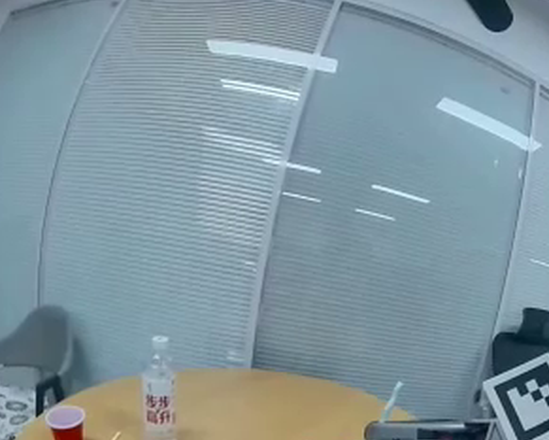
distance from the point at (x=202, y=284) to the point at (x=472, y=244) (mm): 1171
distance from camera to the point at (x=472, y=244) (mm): 1045
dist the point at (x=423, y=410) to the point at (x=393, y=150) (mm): 1206
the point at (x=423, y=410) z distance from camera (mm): 971
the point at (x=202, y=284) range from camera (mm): 1195
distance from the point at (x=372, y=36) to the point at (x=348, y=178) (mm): 722
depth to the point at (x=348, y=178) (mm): 1165
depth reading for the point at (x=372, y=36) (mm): 1252
